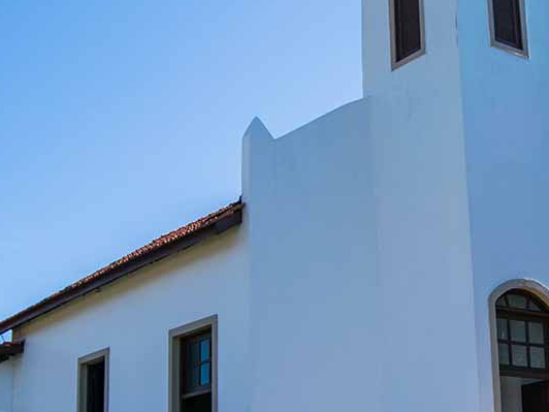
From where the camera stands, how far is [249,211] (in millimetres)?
13823

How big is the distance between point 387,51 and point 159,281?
533cm

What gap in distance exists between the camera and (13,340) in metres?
20.9

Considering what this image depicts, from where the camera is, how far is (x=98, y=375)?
698 inches

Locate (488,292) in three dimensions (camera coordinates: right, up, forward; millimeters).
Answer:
(2293, -927, 10867)

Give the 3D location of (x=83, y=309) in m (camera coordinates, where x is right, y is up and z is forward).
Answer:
(-3.26, -1.79, 18.23)

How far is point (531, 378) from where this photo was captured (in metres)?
11.5

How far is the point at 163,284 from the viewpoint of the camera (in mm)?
15755

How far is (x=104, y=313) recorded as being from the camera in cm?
1741

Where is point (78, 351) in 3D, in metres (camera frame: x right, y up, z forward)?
(-3.31, -2.50, 18.07)

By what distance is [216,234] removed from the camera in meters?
14.4

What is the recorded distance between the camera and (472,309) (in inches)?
423

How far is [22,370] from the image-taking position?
20284 mm
